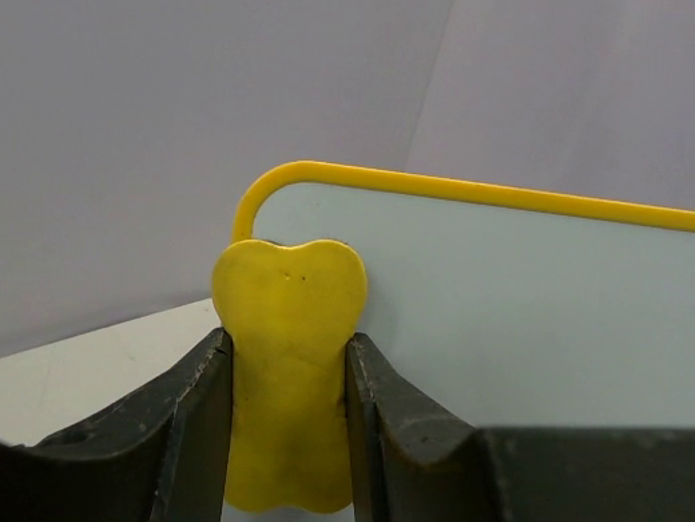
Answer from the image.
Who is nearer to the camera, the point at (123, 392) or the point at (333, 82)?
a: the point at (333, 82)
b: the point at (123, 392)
b
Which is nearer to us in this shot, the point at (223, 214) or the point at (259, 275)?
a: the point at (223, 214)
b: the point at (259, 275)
b
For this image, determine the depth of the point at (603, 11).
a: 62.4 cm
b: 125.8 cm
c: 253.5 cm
a
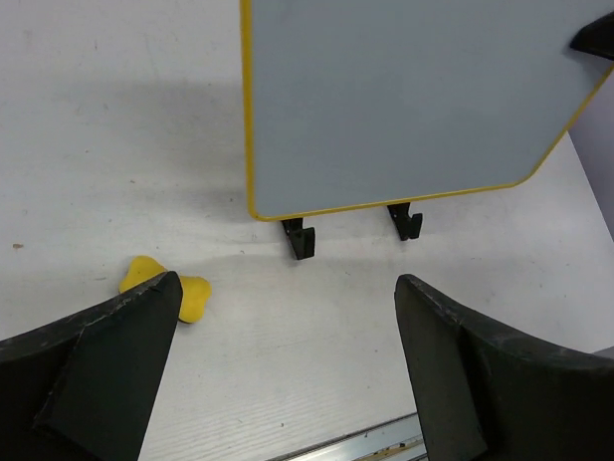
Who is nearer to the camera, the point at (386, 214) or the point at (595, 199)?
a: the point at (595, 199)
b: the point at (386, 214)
b
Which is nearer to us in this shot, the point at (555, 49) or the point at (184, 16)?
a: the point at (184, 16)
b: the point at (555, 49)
b
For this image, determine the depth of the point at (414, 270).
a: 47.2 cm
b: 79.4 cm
a
